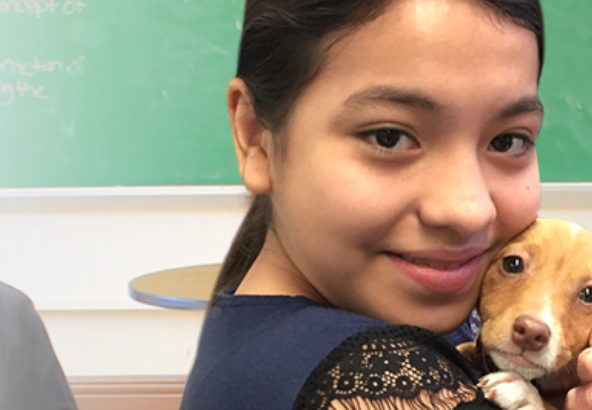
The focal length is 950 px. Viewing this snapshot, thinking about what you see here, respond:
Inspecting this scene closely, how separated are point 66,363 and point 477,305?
10.0 feet

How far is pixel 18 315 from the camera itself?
8.67ft

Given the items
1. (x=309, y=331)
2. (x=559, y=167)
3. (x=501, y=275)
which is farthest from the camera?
(x=559, y=167)

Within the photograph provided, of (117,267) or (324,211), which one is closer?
(324,211)

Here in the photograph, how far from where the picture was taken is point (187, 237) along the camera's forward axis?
3.66 m

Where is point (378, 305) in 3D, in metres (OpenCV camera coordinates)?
(0.07, 0.09, 0.81)

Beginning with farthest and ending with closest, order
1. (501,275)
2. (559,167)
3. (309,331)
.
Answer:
(559,167) → (501,275) → (309,331)

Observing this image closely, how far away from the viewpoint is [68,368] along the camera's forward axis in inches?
147

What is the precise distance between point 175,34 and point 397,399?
3109mm

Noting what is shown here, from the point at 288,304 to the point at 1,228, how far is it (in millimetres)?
3085

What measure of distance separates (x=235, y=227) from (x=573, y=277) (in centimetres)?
271

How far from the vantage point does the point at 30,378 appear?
2611 millimetres

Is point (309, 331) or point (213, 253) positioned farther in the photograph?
point (213, 253)

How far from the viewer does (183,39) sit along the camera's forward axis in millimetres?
3647

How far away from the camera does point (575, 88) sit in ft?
11.8

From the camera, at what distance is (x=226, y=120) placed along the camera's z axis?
11.9 feet

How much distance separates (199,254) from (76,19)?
39.8 inches

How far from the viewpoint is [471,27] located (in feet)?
2.49

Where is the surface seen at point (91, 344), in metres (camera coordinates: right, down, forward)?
(-0.80, 0.54, 3.72)

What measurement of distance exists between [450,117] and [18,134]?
3151 mm

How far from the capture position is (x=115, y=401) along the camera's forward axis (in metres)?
3.78

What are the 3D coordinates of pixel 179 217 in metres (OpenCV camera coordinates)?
(-0.45, 0.05, 3.66)

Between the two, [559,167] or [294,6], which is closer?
[294,6]
